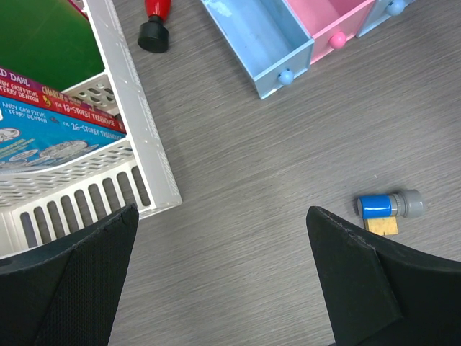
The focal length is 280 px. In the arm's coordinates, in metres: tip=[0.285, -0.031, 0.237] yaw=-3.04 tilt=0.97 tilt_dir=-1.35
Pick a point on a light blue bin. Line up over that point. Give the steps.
Light blue bin: at (271, 43)
Going straight down, the gripper lands at: (255, 201)
Offset right in the picture: about 0.023 m
Offset up in the picture: about 0.208 m
Picture right, in the arm's axes = (cos(yaw), sin(yaw)) = (cos(-3.04), sin(-3.04)) = (-0.995, -0.101)
Picture up, in the arm's axes = (-sin(yaw), cos(yaw)) = (0.101, -0.995)
Move = offset right * picture right + offset up * picture up = 0.023 * (-0.995, -0.101) + 0.208 * (0.101, -0.995) = (-0.002, -0.209) m
Target = tip + move = (0.285, -0.031) + (-0.002, -0.209) = (0.283, -0.240) m
Length of the move = sqrt((-0.002)^2 + (-0.209)^2) = 0.209 m
Lined up to begin with (within 0.02 m)? 0.209 >= 0.02, so no
